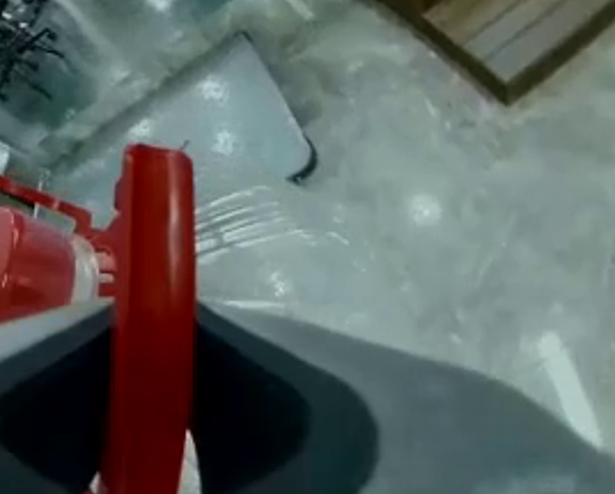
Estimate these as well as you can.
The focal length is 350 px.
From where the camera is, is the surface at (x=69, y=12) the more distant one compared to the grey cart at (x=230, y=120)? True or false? True.
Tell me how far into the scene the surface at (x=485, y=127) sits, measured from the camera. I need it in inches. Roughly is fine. The surface at (x=485, y=127) sits about 34 inches away.
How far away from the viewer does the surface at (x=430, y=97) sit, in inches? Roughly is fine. Around 37 inches.
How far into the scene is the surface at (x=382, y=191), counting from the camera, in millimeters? Close to 925 millimeters.
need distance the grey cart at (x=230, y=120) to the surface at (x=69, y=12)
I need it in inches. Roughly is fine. That's roughly 86 inches.
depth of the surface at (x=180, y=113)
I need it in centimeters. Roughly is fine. Depth: 101 centimeters.
